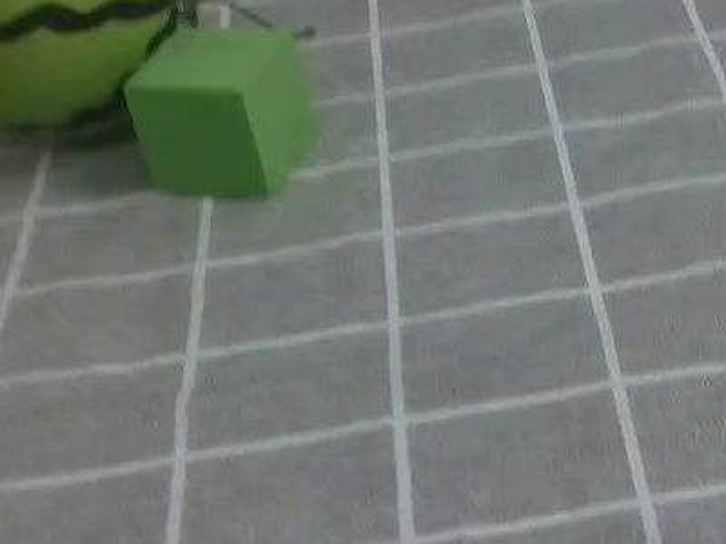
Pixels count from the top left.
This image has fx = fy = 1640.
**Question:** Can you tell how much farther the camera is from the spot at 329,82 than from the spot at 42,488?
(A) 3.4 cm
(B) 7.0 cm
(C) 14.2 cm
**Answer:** C

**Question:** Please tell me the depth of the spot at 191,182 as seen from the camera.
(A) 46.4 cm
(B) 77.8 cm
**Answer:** A

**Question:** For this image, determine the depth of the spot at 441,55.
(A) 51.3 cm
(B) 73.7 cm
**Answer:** A

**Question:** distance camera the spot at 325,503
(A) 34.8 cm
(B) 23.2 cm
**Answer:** A

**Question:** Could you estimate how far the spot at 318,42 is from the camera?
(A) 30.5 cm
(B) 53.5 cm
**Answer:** B

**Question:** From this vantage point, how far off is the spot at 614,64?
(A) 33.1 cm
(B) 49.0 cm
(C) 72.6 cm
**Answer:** B

